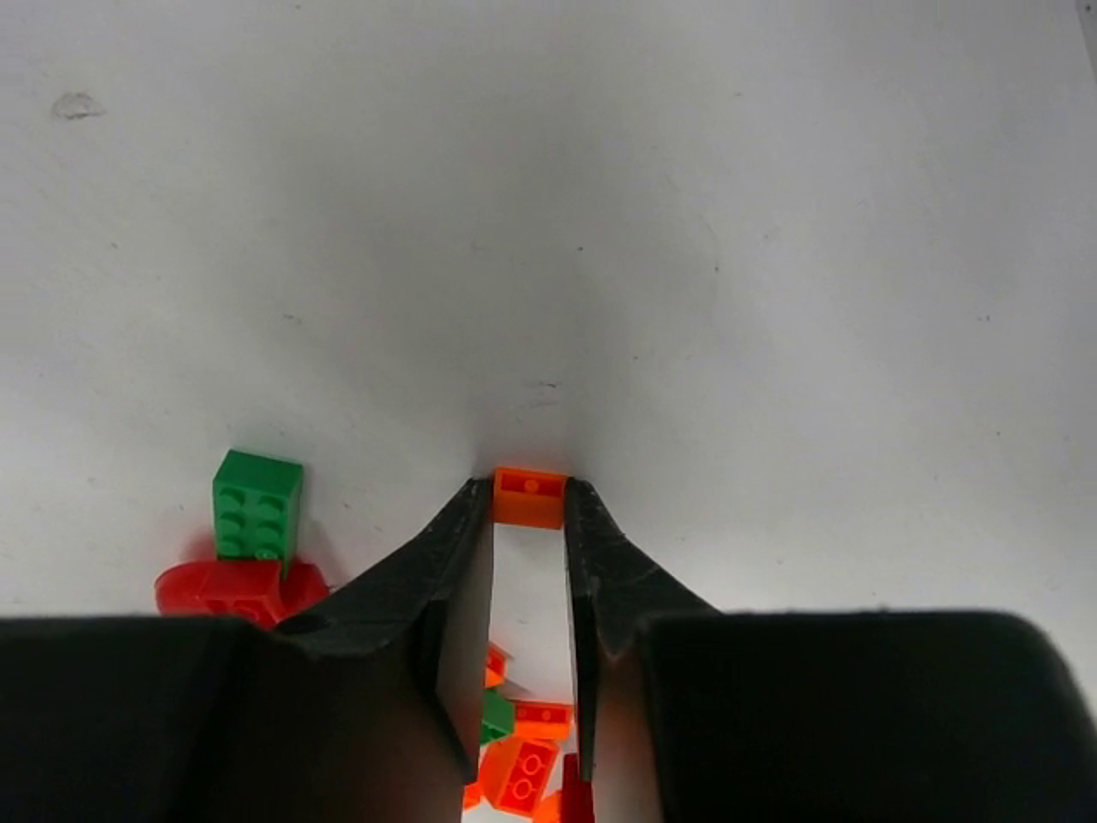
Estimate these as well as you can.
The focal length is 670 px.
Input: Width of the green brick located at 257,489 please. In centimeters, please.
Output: 1.7 centimeters
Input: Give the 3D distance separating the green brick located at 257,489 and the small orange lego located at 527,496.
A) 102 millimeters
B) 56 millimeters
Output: B) 56 millimeters
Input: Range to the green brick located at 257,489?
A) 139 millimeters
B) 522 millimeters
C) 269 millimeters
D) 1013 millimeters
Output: A) 139 millimeters
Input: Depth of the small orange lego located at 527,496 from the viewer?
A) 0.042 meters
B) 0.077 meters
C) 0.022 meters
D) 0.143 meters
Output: D) 0.143 meters
